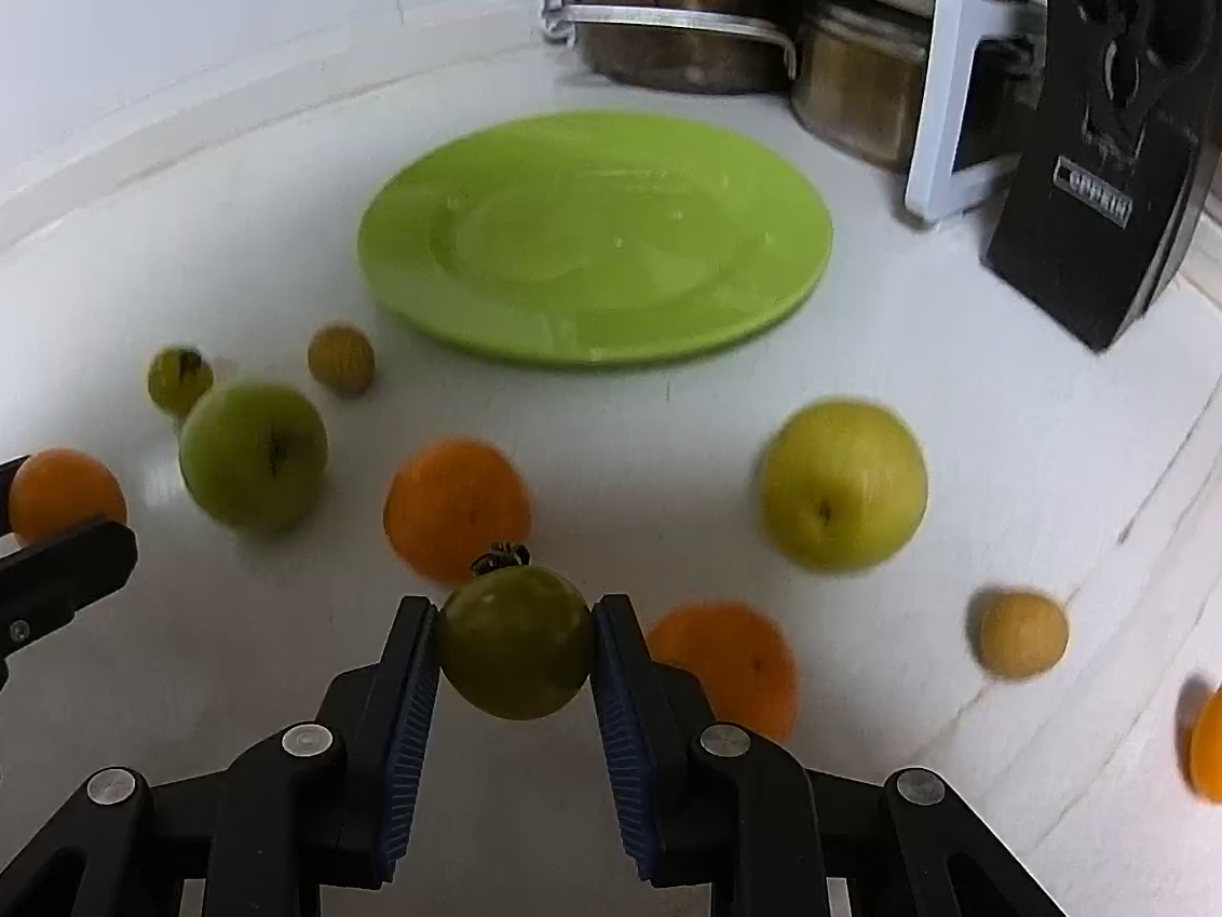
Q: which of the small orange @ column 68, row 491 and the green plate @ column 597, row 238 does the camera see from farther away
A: green plate
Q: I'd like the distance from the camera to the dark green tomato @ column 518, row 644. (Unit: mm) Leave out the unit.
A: 107
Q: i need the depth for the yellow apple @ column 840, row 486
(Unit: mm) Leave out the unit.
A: 155
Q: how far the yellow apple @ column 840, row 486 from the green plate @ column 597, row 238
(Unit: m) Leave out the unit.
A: 0.184
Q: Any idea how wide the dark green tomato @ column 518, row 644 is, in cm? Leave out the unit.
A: 2.9
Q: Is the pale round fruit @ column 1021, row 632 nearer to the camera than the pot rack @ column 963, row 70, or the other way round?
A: pale round fruit
